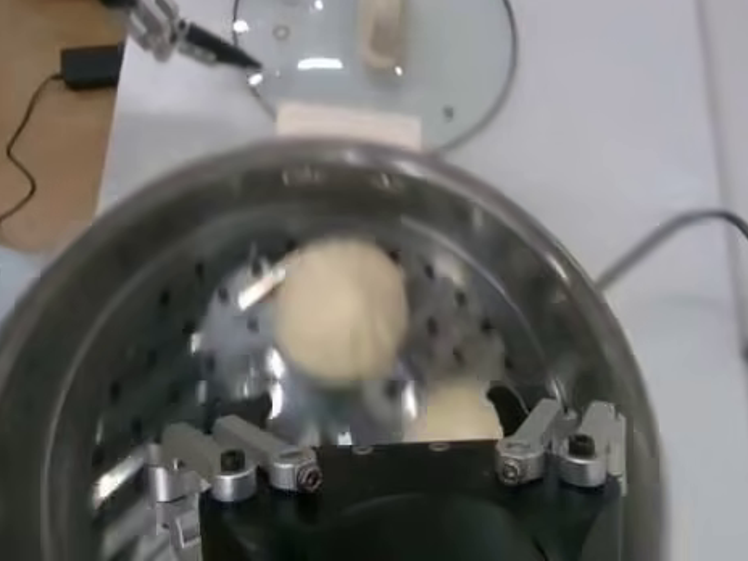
Prompt: How far from the camera would you say the dough at column 340, row 300 is? Answer in m. Just the number.
Response: 0.272

Prompt: Jaw opening for the dough at column 340, row 300? Answer in m. Just the number.
Response: 0.071

